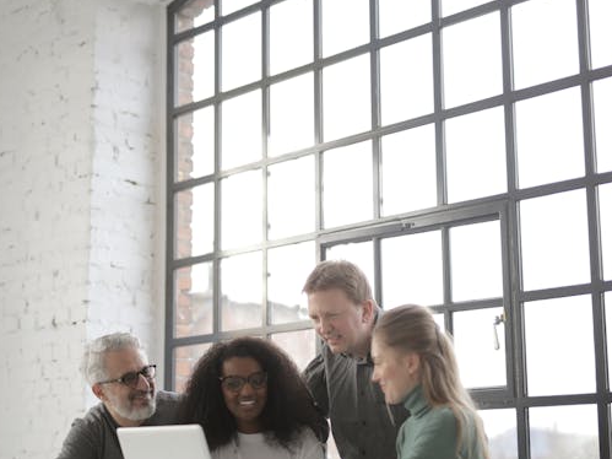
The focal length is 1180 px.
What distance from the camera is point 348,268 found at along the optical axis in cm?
374

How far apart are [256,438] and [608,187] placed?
1594 millimetres

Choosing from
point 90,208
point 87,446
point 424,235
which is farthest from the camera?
point 90,208

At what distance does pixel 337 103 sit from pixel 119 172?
1335 mm

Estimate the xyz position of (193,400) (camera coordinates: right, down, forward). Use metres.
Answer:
(-0.35, 0.53, 3.67)

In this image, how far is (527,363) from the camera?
4364 millimetres

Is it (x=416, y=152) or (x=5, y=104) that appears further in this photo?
(x=5, y=104)

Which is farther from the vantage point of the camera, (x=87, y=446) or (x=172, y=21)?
(x=172, y=21)

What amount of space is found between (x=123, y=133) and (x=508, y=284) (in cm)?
250

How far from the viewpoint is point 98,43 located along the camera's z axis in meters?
6.09

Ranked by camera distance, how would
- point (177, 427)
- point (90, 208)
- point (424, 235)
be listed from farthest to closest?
1. point (90, 208)
2. point (424, 235)
3. point (177, 427)

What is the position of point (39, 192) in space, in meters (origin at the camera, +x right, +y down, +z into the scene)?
(-1.41, -0.20, 6.23)

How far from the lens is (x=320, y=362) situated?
403cm

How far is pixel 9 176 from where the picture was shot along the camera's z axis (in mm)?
6446

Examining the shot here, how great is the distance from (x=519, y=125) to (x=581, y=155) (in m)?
0.32

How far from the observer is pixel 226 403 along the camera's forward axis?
3.63 meters

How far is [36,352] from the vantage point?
6.08 m

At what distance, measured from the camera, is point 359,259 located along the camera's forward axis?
16.7 feet

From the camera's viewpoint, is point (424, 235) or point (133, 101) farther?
point (133, 101)

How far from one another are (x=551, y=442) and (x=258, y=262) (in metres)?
1.86

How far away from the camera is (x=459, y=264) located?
4.62 metres

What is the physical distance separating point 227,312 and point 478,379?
5.41ft

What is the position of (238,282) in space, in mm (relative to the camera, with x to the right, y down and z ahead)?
(-328, 259, 5741)
